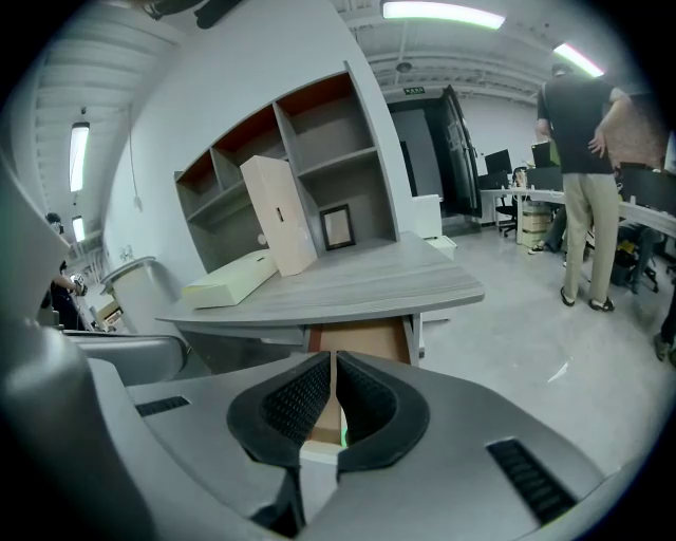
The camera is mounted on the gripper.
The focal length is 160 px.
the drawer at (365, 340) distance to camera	30.5 cm
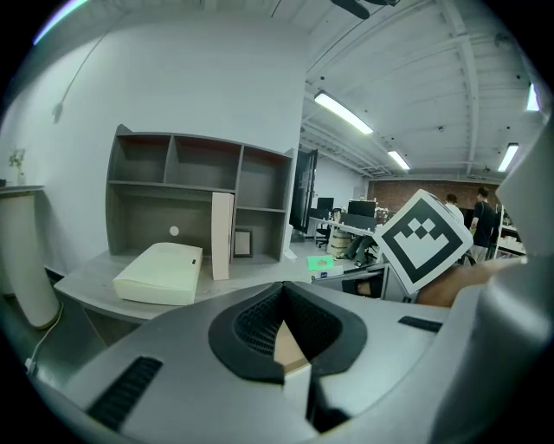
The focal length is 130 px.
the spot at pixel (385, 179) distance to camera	397.0 cm
